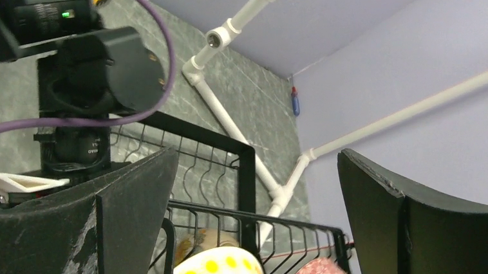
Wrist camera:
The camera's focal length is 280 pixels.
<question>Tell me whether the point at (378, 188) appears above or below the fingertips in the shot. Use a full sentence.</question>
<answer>The point at (378, 188) appears below the fingertips in the shot.</answer>
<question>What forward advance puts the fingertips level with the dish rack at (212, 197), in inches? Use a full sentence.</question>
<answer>To be level with the dish rack at (212, 197), the gripper must still advance 6.0 inches.</answer>
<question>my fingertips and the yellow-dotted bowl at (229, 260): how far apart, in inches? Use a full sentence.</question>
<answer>Right now, the yellow-dotted bowl at (229, 260) is 4.4 inches from the gripper tips.</answer>
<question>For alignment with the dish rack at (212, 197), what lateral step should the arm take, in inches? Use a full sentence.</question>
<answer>The arm's lateral step to align the jaws with the dish rack at (212, 197) is 4.1 inches left.</answer>
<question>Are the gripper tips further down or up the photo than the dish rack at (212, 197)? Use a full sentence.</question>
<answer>The gripper tips are further up in the photo.</answer>
